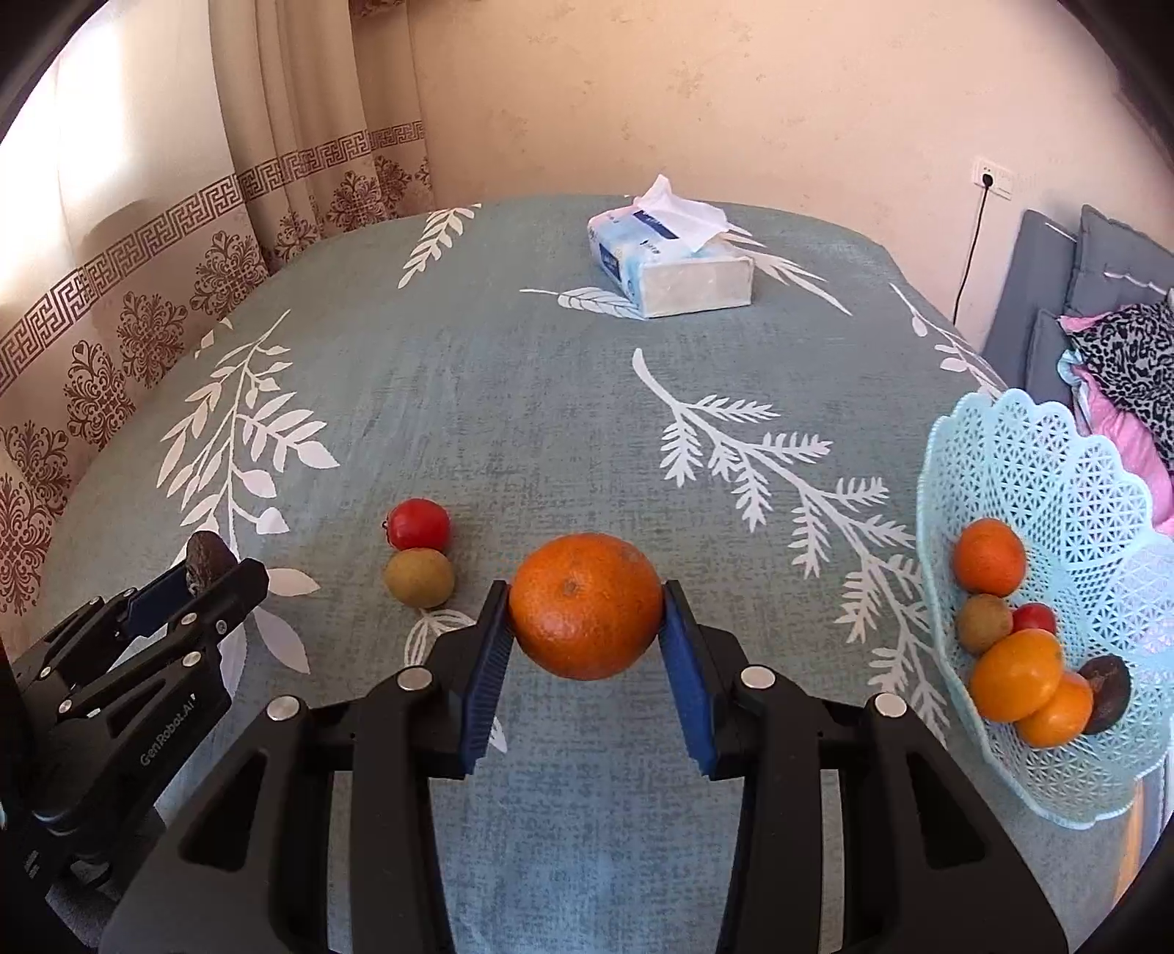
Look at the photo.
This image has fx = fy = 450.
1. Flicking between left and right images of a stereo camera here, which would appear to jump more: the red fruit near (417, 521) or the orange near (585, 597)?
the orange
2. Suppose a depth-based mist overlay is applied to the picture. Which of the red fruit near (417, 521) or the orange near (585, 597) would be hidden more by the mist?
the red fruit
